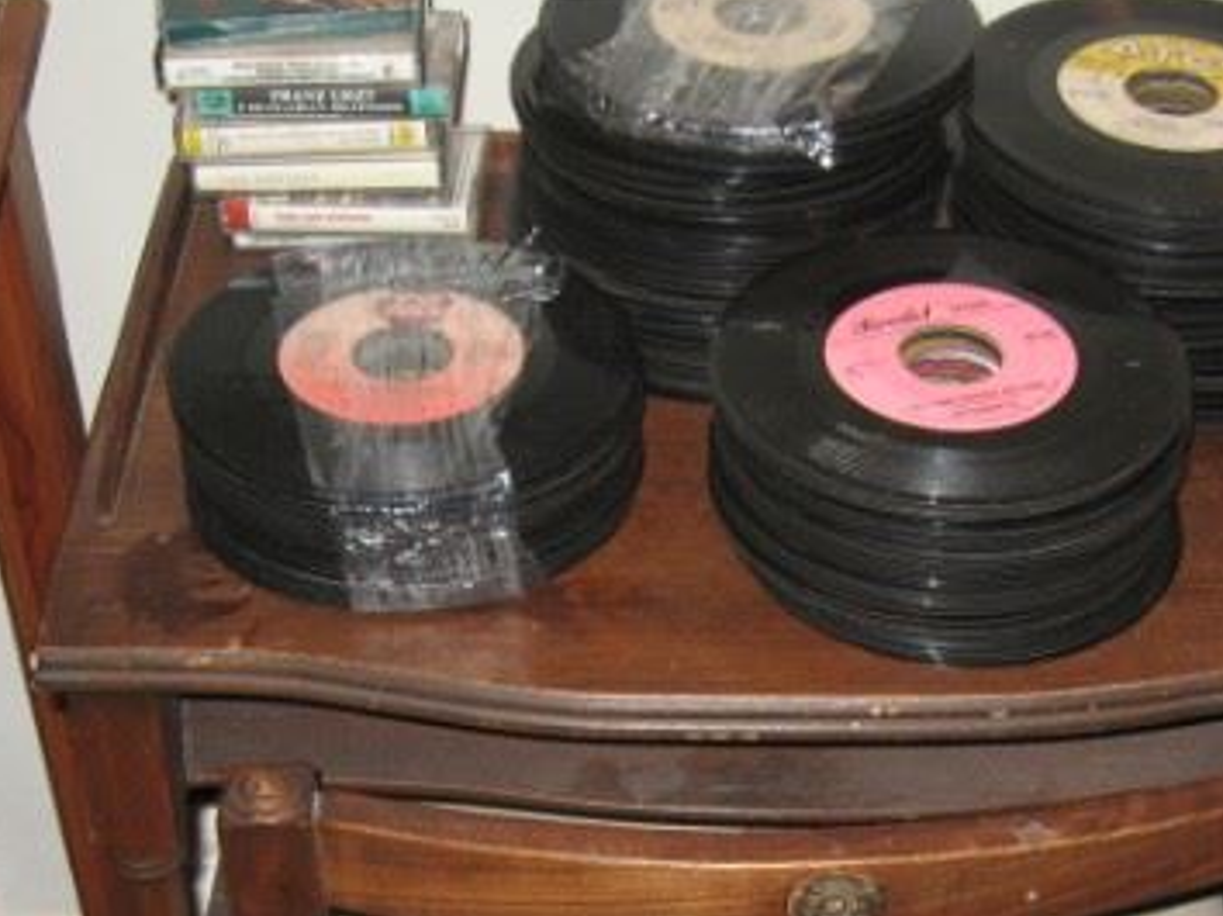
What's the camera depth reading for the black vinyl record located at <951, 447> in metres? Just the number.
1.29

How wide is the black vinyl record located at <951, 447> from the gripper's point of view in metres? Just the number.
0.18

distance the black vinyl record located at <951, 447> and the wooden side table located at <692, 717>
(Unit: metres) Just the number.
0.14

